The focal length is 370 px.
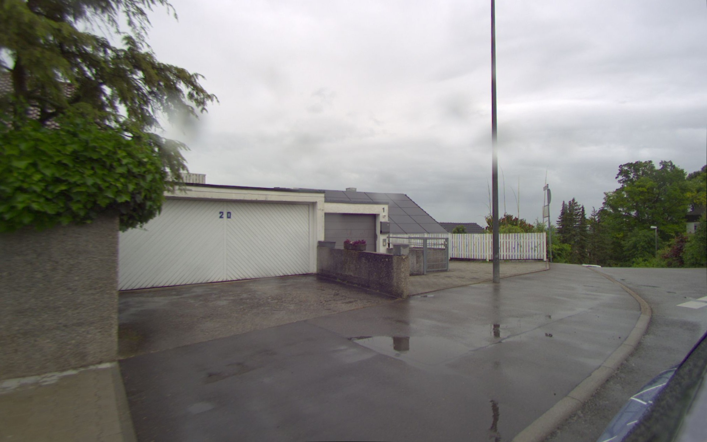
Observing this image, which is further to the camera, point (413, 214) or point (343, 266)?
point (413, 214)

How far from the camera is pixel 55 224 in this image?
3.55 metres

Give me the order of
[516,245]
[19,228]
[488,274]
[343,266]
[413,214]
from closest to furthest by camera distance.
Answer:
[19,228] → [343,266] → [488,274] → [516,245] → [413,214]

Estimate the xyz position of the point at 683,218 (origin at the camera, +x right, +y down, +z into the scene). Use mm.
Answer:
(65382, 276, 71407)

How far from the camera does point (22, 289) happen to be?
11.2 feet

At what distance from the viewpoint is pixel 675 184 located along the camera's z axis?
70183mm

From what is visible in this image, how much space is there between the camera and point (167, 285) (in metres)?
8.49

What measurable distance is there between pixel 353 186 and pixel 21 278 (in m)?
21.6

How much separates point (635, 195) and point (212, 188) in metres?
90.7

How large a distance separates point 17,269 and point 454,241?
1429 centimetres

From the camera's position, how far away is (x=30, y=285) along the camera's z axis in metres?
3.44

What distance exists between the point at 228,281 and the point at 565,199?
78.7 meters

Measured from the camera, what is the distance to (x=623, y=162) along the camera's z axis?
79662 millimetres

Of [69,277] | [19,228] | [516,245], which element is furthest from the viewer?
[516,245]

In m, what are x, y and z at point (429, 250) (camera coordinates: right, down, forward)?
(2.81, 1.13, 12.78)

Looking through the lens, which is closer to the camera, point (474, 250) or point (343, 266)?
point (343, 266)

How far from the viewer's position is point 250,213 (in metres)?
9.79

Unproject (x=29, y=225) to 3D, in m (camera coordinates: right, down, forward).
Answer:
(-3.03, 0.08, 3.47)

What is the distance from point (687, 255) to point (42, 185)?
90.6 ft

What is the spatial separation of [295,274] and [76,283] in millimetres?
6989

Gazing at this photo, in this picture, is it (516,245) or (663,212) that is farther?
(663,212)

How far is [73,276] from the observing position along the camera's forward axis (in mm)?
3662

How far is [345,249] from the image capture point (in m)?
9.31
